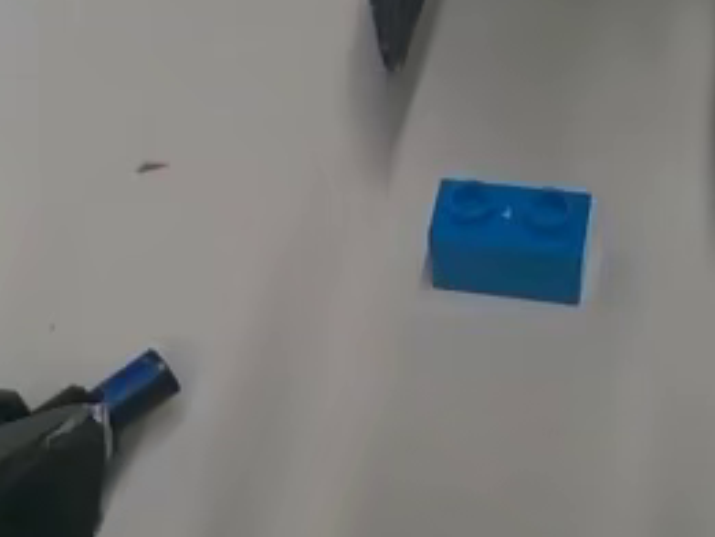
The estimated depth of the point at (75, 97) from the camera is 0.285 meters.
By my estimate, the point at (499, 417) is 0.217 meters from the camera.
Looking through the camera, the point at (562, 283) is about 0.224 meters away.
In camera coordinates, the point at (705, 56) has a depth of 0.263 meters.
Going straight from the point at (705, 56) to the point at (75, 97) covers 0.158 meters.
The estimated distance from the point at (439, 332) to the point at (242, 209) is 0.058 meters.
Looking through the camera, the point at (157, 116) is about 0.277 meters away.
